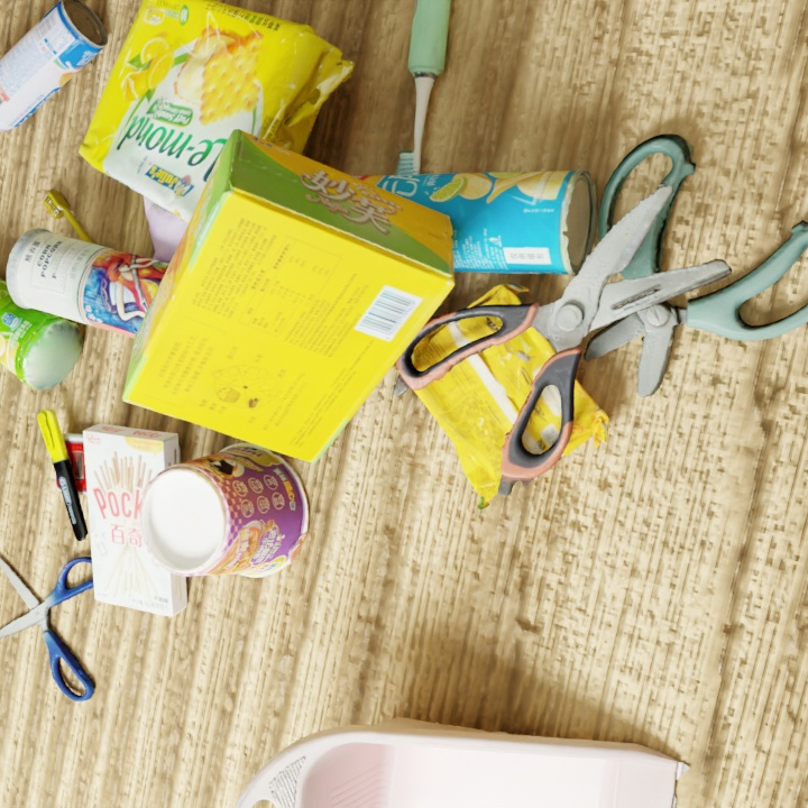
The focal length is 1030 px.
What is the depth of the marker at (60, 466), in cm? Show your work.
Edges: (43, 409), (85, 538)
Actual size across the view ~ 12.1 cm
Apparent size = sqrt((85 - 43)**2 + (538 - 409)**2) = 136 px
Distance = focal length * actual size / apparent size = 1030 * 12.1 / 136 = 91.6 cm
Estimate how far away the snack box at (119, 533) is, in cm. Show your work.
Edges: (131, 427), (140, 611)
Actual size across the view ~ 15.6 cm
Apparent size = sqrt((140 - 131)**2 + (611 - 427)**2) = 184 px
Distance = focal length * actual size / apparent size = 1030 * 15.6 / 184 = 87.3 cm
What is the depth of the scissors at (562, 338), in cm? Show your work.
Edges: (453, 444), (726, 263)
Actual size across the view ~ 20.8 cm
Apparent size = sqrt((726 - 453)**2 + (444 - 263)**2) = 328 px
Distance = focal length * actual size / apparent size = 1030 * 20.8 / 328 = 65.3 cm
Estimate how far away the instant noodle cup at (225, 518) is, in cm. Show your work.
Edges: (140, 511), (309, 510)
Actual size across the view ~ 13.3 cm
Apparent size = sqrt((309 - 140)**2 + (511 - 510)**2) = 169 px
Distance = focal length * actual size / apparent size = 1030 * 13.3 / 169 = 81.1 cm
